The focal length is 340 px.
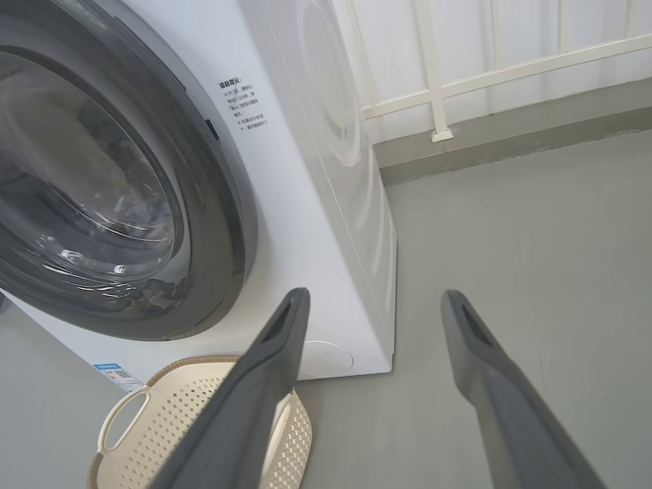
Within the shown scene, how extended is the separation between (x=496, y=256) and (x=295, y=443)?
20.64 inches

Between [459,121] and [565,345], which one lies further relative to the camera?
[459,121]

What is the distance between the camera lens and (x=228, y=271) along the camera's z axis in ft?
1.275

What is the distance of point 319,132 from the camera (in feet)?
1.305

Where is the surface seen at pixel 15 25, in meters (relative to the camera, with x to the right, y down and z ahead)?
(-0.268, -0.189, 0.295)

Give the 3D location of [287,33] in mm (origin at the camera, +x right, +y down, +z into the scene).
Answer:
(-39, -218, 343)

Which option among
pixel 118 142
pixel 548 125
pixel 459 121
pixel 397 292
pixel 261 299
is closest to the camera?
pixel 118 142

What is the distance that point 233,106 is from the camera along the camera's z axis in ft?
1.068

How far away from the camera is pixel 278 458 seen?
0.414m

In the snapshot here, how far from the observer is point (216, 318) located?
17.85 inches

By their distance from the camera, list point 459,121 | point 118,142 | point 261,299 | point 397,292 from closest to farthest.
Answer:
1. point 118,142
2. point 261,299
3. point 397,292
4. point 459,121

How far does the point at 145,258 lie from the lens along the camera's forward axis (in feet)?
1.541

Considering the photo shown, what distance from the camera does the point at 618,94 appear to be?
92.4 centimetres

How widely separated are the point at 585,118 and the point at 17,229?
1291mm

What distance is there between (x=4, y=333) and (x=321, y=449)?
4.668 feet

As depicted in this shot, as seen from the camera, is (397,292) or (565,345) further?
(397,292)

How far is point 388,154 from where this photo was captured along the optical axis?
113.5 cm

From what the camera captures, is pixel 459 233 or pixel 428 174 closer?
pixel 459 233

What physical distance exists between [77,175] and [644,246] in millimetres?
925

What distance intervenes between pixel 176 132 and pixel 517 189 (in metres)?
0.851

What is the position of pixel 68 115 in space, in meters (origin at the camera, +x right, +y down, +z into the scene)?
(-0.282, -0.142, 0.384)

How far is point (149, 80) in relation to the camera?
28.1cm

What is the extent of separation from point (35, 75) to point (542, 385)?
703 millimetres
